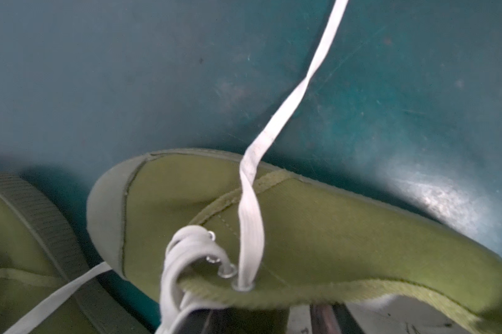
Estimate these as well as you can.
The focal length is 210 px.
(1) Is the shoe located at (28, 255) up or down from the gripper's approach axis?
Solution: down
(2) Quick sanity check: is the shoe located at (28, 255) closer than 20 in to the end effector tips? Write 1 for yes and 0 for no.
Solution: 1
